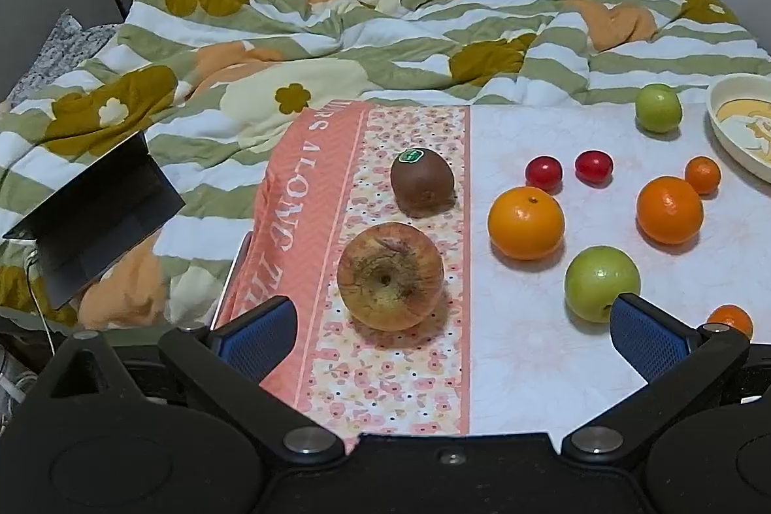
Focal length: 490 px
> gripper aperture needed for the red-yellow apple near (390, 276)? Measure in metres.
About 0.070 m.
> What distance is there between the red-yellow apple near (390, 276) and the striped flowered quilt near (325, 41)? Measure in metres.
About 0.849 m.
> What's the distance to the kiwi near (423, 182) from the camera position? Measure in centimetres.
About 40.2 cm.
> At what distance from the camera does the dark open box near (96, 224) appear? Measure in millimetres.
About 683 mm.
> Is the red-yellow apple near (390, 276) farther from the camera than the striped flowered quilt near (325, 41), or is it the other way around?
The striped flowered quilt.
